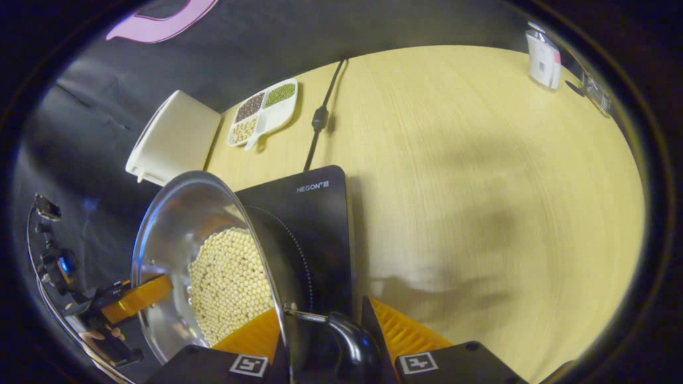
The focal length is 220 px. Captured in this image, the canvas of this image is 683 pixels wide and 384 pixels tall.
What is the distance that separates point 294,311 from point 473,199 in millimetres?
197

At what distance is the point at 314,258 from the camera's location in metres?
0.171

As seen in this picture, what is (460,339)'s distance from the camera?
0.135 meters

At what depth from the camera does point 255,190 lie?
0.227 m

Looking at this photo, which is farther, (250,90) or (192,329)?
(250,90)

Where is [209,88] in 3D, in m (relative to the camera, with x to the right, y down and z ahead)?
(-0.305, -0.295, 0.382)

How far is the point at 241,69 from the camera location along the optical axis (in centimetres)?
35.3

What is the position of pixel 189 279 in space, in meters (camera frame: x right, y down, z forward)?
(-0.212, 0.132, 0.216)

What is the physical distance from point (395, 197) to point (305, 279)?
0.432 feet

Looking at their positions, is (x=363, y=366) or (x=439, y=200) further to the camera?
(x=439, y=200)

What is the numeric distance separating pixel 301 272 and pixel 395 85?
313 mm

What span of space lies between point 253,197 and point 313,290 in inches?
5.19

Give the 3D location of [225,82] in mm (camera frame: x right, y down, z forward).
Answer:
(-260, -301, 377)

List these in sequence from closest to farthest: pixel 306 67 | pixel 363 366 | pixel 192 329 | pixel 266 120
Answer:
pixel 363 366 < pixel 192 329 < pixel 266 120 < pixel 306 67

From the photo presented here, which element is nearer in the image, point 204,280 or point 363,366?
point 363,366

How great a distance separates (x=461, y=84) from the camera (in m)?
0.243

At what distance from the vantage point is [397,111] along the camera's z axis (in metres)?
0.263

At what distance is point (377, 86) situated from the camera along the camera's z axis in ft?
0.969

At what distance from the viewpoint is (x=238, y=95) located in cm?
42.7

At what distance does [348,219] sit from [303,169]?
134 mm

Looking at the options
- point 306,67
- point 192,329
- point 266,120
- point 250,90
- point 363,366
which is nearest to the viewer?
point 363,366

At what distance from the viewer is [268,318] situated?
4.06 inches

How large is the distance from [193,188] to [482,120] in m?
0.346
